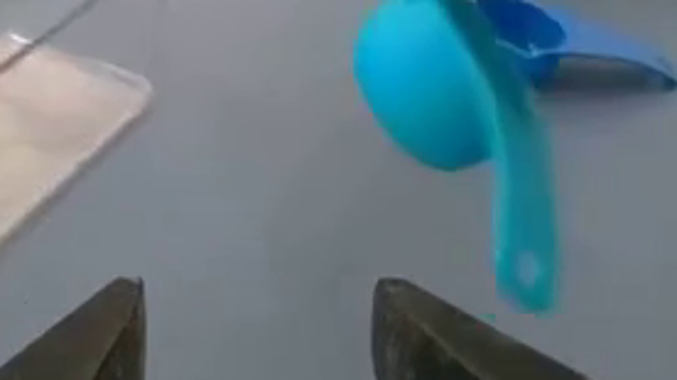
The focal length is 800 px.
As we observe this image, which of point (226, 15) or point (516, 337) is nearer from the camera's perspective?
point (516, 337)

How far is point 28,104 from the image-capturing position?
43.9cm

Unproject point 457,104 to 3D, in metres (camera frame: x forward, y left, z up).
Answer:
(0.273, -0.037, 0.028)

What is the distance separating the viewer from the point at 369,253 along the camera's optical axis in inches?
15.34

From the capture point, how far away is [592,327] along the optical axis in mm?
375

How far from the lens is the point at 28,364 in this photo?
74 millimetres

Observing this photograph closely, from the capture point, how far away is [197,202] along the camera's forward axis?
40.1cm

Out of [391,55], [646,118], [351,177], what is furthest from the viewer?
[646,118]

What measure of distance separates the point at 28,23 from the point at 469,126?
13.64 inches

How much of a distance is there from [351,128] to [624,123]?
0.514 feet

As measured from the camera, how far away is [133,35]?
16.08 inches

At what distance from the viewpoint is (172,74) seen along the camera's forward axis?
0.480 metres

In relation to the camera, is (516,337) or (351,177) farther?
(351,177)

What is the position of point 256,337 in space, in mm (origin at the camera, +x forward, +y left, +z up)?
(345, 37, -64)

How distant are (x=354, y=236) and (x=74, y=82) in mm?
198

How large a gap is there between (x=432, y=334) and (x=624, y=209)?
14.47 inches

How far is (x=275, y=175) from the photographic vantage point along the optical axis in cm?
42.2

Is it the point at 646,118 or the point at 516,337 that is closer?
the point at 516,337

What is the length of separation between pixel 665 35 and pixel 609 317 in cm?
26.4

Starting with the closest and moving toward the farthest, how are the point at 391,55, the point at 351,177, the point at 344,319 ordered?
the point at 391,55, the point at 344,319, the point at 351,177

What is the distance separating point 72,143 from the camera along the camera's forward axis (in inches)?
16.58

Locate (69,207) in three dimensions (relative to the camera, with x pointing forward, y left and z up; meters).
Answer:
(0.386, 0.136, -0.009)
